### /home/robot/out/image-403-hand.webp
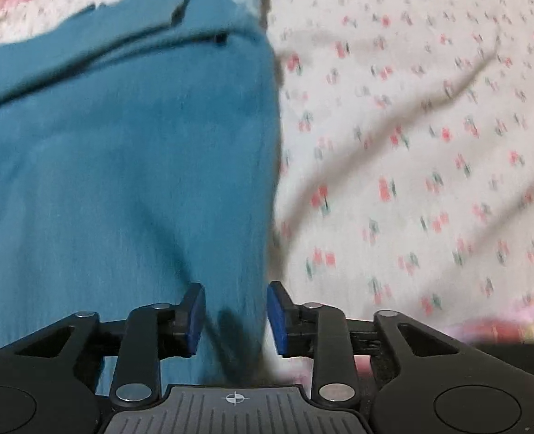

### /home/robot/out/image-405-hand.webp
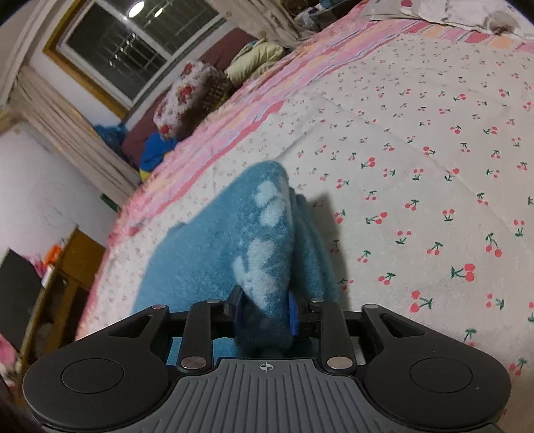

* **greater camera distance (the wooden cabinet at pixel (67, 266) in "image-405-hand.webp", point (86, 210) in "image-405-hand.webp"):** point (86, 210) in "image-405-hand.webp"
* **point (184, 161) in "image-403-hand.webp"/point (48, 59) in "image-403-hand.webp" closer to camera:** point (184, 161) in "image-403-hand.webp"
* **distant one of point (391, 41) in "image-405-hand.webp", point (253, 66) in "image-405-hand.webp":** point (253, 66) in "image-405-hand.webp"
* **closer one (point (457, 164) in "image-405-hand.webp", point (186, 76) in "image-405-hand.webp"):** point (457, 164) in "image-405-hand.webp"
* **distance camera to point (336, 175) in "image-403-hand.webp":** 21.9 centimetres
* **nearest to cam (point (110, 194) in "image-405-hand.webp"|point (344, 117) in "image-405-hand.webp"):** point (344, 117) in "image-405-hand.webp"
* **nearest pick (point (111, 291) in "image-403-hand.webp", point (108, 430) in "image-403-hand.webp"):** point (108, 430) in "image-403-hand.webp"
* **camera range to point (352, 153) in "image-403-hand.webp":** 21.8 centimetres
